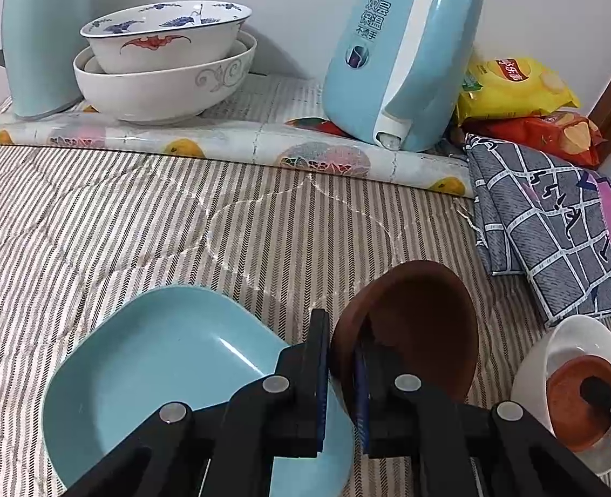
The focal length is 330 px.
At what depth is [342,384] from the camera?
0.102m

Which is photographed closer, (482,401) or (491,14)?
(482,401)

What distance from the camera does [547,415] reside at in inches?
5.16

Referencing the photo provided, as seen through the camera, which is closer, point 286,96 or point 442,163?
point 442,163

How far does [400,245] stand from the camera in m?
0.264

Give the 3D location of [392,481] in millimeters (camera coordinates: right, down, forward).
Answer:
(48, 141, 159)

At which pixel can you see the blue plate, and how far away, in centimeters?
(171, 378), 16.3 centimeters

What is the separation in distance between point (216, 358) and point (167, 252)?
0.309ft

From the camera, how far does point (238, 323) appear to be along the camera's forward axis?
0.168 meters

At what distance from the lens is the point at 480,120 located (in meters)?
0.341

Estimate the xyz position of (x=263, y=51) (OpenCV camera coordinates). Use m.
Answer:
(-0.061, -0.257, 0.379)

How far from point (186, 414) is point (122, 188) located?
0.791 ft

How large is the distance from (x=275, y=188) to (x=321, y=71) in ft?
0.742

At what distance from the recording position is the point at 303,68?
39.6cm

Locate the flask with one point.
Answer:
(44,21)

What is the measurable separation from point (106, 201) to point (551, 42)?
602 mm

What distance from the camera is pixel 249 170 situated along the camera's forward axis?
28.4 centimetres

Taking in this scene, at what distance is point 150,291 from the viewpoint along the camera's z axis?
16.1 centimetres

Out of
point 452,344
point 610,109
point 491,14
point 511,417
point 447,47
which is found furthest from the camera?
point 610,109
